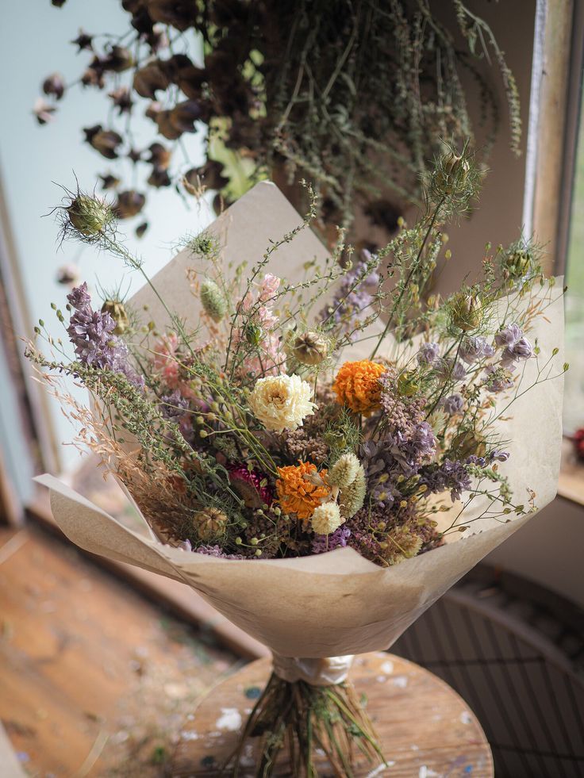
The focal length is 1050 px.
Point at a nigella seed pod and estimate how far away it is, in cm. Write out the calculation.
Location: (89, 215)
Endpoints: (69, 205), (109, 224)
Span in the image = √((109 − 69)² + (224 − 205)²) = 44 px
Actual span ≈ 3.0 cm
Depth = focal length × actual span ÷ span in the image = 1050 × 3.0 ÷ 44 = 71.6 cm
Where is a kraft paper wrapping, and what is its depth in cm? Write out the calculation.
Location: (336, 576)
Endpoints: (94, 553), (558, 406)
Span in the image = √((558 − 94)² + (553 − 406)²) = 487 px
Actual span ≈ 33.0 cm
Depth = focal length × actual span ÷ span in the image = 1050 × 33.0 ÷ 487 = 71.1 cm
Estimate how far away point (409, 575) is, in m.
0.68
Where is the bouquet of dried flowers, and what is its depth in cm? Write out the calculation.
Location: (313, 429)
Endpoints: (237, 762), (470, 158)
Span in the image = √((470 − 237)² + (762 − 158)²) = 647 px
Actual span ≈ 46.7 cm
Depth = focal length × actual span ÷ span in the image = 1050 × 46.7 ÷ 647 = 75.8 cm
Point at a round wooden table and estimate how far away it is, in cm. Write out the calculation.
Location: (392, 710)
Endpoints: (185, 724), (480, 726)
Span in the image = √((480 − 185)² + (726 − 724)²) = 295 px
Actual span ≈ 27.8 cm
Depth = focal length × actual span ÷ span in the image = 1050 × 27.8 ÷ 295 = 98.9 cm
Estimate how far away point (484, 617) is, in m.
1.16
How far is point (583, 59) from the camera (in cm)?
98.9
